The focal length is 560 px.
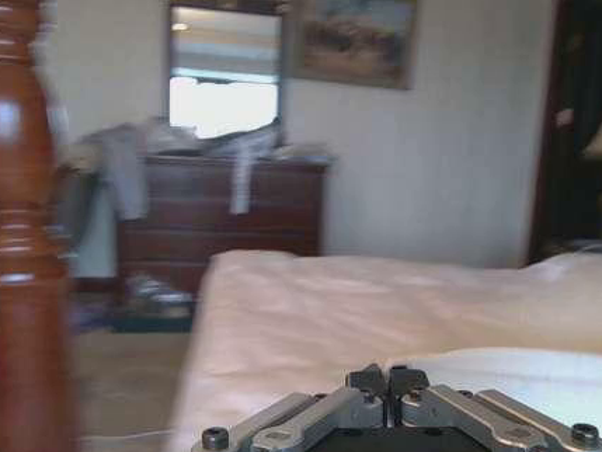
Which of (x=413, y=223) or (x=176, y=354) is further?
(x=413, y=223)

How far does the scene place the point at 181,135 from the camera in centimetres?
312.9

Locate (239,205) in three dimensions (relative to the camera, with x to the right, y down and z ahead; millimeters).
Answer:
(-333, -109, 3093)

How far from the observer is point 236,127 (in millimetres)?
3471

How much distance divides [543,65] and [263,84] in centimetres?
193.3

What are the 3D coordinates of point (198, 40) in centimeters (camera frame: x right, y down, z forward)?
(-60.1, -110.2, 340.5)

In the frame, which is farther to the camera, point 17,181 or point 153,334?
point 153,334

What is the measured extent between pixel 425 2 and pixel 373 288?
278.0 cm

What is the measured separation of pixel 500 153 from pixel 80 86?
2.716m

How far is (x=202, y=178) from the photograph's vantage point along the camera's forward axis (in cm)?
308.6

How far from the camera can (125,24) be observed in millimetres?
3373

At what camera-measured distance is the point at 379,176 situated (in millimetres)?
3697

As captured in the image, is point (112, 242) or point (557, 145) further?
point (557, 145)

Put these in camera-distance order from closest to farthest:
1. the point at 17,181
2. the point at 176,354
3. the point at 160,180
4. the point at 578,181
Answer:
the point at 17,181 → the point at 176,354 → the point at 160,180 → the point at 578,181

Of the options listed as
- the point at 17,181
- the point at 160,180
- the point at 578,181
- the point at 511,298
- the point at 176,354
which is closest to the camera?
the point at 17,181

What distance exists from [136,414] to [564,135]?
317.2cm

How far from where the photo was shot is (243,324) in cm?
105.7

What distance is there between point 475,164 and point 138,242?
7.384 ft

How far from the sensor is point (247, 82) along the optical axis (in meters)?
3.480

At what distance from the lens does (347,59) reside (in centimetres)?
356.1

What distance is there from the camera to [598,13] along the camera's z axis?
350.3 centimetres

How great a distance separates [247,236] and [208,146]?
54.1 centimetres

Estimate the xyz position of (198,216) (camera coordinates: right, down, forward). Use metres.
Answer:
(-0.556, -0.047, 3.110)
